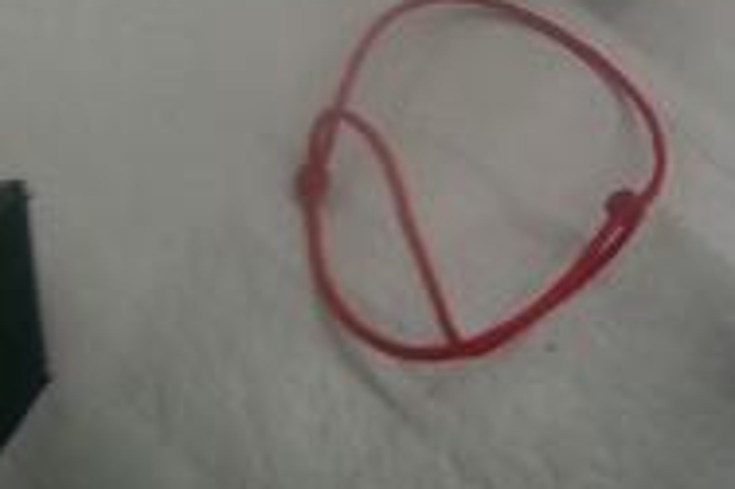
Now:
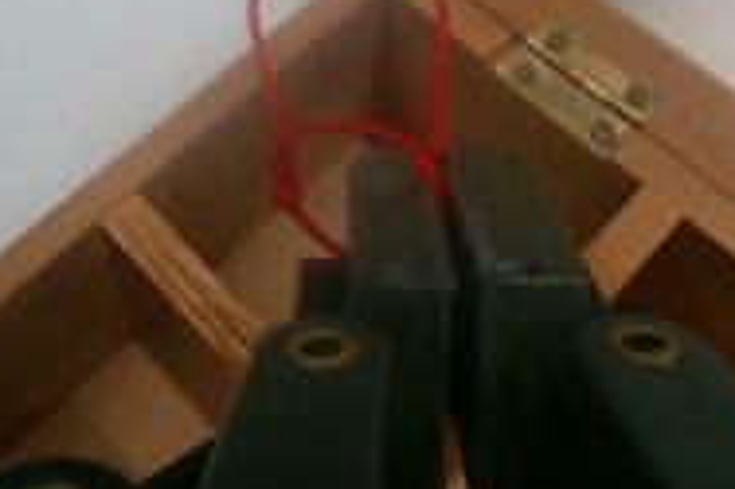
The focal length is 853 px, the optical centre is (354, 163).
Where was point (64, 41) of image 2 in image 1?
out of view
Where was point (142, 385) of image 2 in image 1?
out of view
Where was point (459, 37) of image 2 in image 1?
out of view
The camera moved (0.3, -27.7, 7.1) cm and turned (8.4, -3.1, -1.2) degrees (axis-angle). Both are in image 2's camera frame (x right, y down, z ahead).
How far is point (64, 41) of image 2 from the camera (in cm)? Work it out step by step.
Same point in image 1: out of view, so can't triangulate
Depth by eye: about 21.1 cm
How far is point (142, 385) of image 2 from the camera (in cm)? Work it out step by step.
Same point in image 1: out of view, so can't triangulate
Depth by eye: about 16.8 cm
